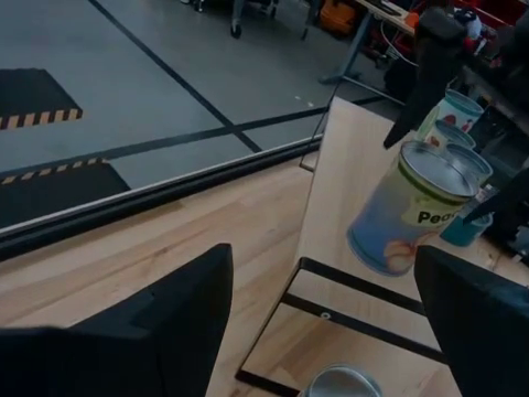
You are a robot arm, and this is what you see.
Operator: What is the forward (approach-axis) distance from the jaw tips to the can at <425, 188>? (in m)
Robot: 0.146
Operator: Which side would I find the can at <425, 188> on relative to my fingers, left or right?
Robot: right
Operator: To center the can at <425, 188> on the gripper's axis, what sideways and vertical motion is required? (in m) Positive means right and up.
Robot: 0.081, -0.022
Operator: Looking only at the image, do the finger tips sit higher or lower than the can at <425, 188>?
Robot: lower
